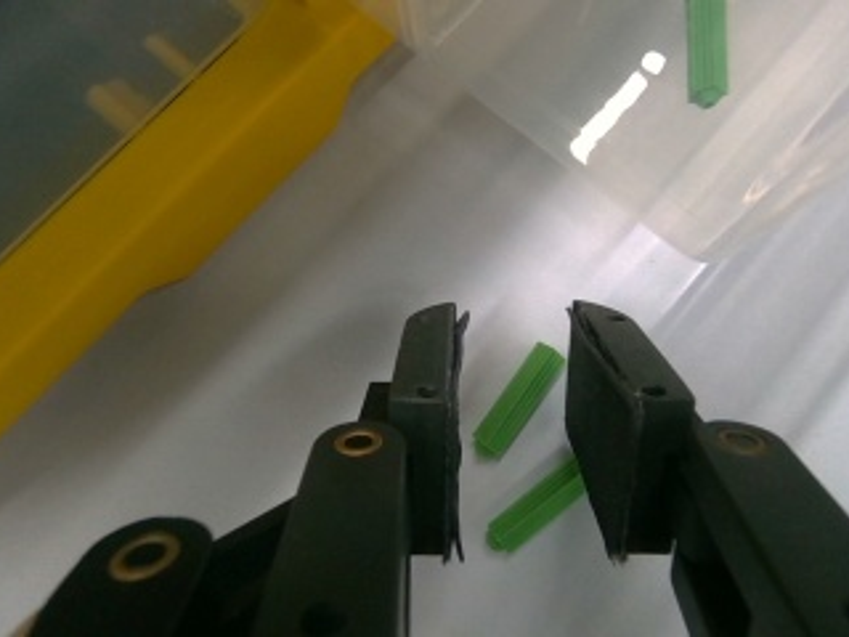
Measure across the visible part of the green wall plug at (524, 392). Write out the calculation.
Actual span ≈ 2.6 cm
Edges: (480, 456), (554, 349)
Apparent span = sqrt((554 - 480)^2 + (456 - 349)^2) = 130 px
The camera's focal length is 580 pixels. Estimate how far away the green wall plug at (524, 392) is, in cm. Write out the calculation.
Distance from the camera = focal length * actual span / apparent span = 580 * 2.6 / 130 = 11.6 cm
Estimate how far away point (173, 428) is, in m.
0.122
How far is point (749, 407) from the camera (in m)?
0.115
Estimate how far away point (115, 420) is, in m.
0.123
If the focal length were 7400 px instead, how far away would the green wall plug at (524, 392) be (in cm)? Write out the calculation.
Distance from the camera = focal length * actual span / apparent span = 7400 * 2.6 / 130 = 148.0 cm
